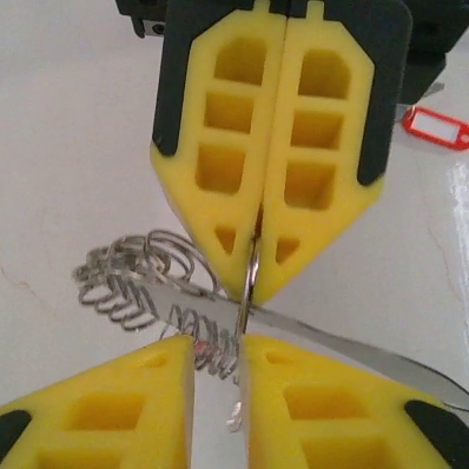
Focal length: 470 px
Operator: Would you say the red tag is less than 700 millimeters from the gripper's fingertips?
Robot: Yes
